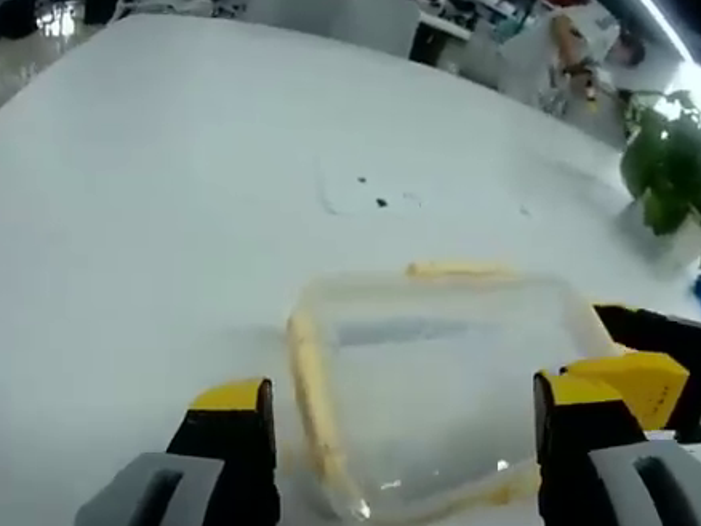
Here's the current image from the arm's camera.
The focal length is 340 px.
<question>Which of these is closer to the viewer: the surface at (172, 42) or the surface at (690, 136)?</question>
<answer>The surface at (690, 136).</answer>
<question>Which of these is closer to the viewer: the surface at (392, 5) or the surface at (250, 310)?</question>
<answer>The surface at (250, 310).</answer>
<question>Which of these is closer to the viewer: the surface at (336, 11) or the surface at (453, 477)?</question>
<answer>The surface at (453, 477).</answer>
